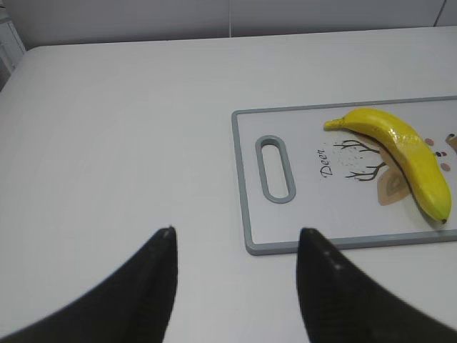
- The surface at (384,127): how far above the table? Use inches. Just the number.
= 1.4
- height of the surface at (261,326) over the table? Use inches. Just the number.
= 0.0
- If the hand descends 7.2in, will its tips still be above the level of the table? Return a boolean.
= true
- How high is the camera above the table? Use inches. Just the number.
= 13.4
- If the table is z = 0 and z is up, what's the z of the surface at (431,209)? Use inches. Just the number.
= 1.1
